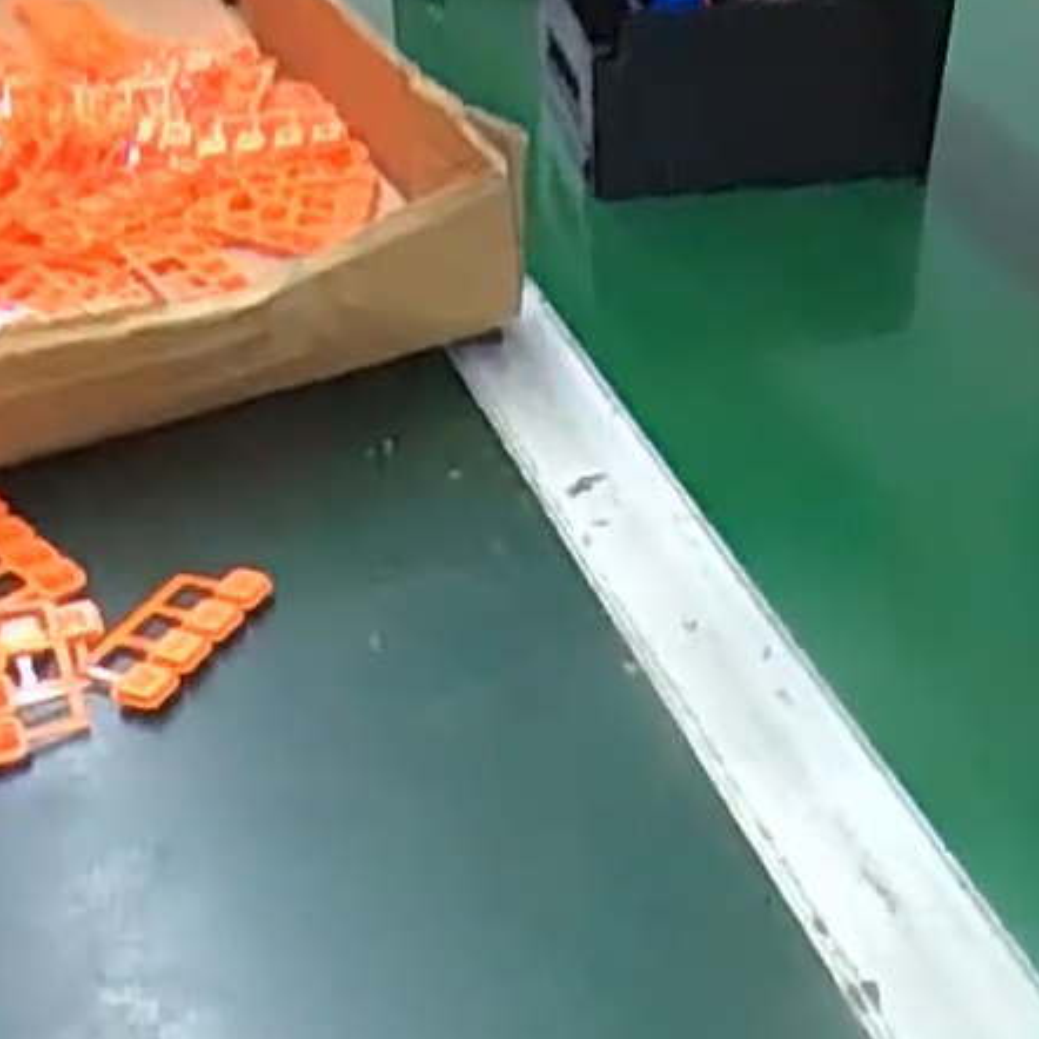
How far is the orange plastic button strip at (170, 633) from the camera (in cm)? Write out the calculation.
Edges: (117, 709), (259, 569)
True size: about 5.2 cm
Apparent size = sqrt((259 - 117)^2 + (709 - 569)^2) = 199 px
Focal length: about 1710 px
Depth = focal length * true size / apparent size = 1710 * 5.2 / 199 = 44.7 cm
